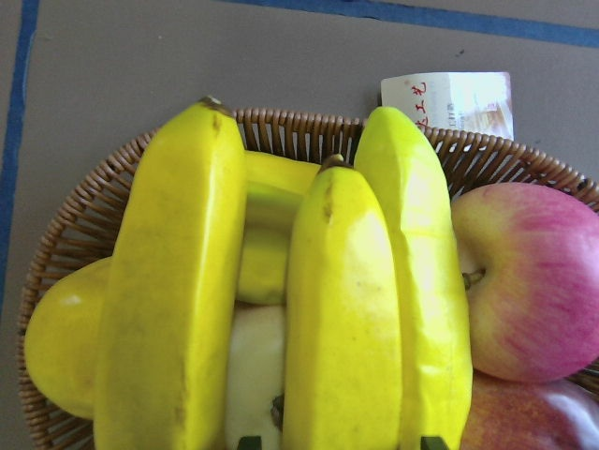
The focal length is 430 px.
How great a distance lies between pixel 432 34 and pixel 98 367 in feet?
0.749

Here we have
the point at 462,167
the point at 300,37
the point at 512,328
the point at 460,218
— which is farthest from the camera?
the point at 300,37

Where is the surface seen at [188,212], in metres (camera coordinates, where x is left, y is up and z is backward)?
(0.035, 0.004, -0.137)

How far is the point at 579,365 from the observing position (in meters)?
0.163

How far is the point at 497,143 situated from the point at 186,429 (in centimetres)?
17.2

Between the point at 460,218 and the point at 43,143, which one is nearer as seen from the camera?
the point at 460,218

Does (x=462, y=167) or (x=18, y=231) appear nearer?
(x=462, y=167)

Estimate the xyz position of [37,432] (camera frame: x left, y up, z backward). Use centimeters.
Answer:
(12.6, -10.0, -20.7)

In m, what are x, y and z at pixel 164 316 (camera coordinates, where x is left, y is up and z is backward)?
(0.042, -0.029, -0.133)

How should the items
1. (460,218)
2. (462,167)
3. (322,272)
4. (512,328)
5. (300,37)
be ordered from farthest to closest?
(300,37) → (462,167) → (460,218) → (512,328) → (322,272)

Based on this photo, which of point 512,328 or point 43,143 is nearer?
point 512,328

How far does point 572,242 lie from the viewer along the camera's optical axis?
0.156 meters

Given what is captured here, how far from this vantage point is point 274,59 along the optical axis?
0.242 metres

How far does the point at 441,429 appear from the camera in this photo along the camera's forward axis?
0.503 feet

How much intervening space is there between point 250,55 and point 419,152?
0.124m

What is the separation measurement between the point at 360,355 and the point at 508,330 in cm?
6.3

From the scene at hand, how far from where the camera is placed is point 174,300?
13.3cm

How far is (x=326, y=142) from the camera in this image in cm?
20.4

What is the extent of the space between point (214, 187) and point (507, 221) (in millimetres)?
111

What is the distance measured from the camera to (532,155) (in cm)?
19.6

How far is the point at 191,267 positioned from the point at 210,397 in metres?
0.044

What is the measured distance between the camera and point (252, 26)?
0.241 m

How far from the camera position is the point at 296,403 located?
139 millimetres
